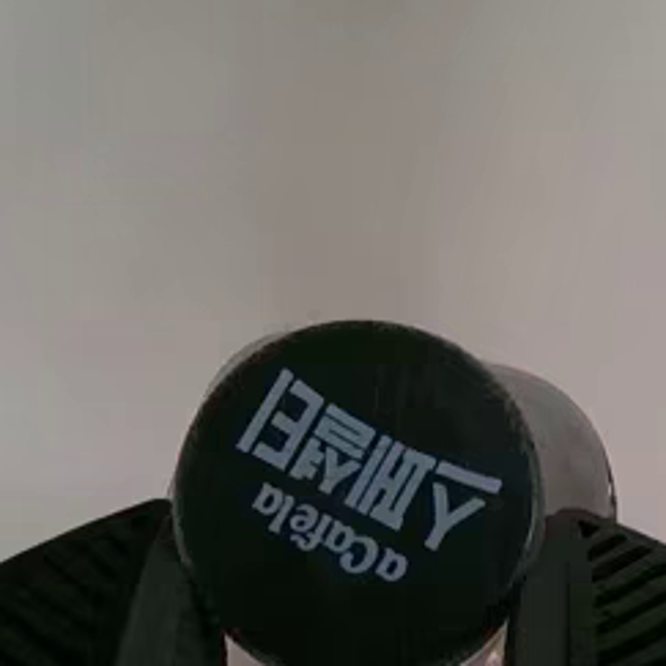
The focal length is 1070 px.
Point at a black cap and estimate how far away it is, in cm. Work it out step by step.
Pixel: (357, 500)
Opposite edges: (187, 436), (524, 568)
Size in the image = √((524 − 187)² + (568 − 436)²) = 362 px
True size ≈ 3.7 cm
Depth = focal length × true size / size in the image = 1070 × 3.7 / 362 = 10.9 cm
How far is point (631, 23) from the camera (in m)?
0.402
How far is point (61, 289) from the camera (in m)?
0.365
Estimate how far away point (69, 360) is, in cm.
35.7
